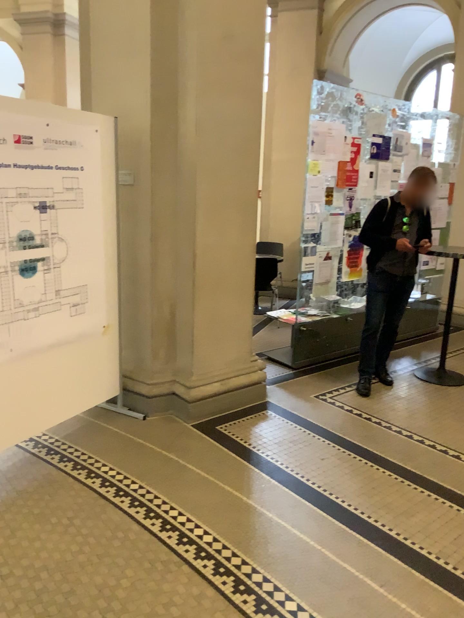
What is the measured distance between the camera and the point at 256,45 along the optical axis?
3.28 meters

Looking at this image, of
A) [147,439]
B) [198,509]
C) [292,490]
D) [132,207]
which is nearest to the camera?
[198,509]

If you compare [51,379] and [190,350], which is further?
[190,350]

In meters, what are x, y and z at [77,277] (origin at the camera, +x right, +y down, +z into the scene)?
(-0.92, -0.17, 3.03)

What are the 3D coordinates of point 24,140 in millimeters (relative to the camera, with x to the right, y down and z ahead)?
(-1051, -842, 2582)

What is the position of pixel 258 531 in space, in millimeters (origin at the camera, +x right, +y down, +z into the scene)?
(118, 1031, 2359)

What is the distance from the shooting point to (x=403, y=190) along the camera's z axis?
4.05 metres

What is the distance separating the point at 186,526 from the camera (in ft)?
7.79

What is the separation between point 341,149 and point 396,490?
9.33ft

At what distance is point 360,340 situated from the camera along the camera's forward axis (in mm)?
4652

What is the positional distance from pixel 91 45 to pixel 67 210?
127cm

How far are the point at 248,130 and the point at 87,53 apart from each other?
49.5 inches

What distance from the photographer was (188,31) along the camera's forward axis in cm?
303

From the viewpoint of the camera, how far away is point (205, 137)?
3.20 m

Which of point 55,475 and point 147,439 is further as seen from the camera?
point 147,439

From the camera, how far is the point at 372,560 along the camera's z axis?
2199 millimetres

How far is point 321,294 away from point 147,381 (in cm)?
182

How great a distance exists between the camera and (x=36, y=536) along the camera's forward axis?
2291mm

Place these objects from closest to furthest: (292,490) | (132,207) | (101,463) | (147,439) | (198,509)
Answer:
(198,509) < (292,490) < (101,463) < (147,439) < (132,207)

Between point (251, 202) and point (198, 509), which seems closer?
point (198, 509)

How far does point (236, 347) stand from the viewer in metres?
3.73

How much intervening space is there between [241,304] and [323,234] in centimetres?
124

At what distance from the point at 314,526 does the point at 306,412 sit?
4.25ft
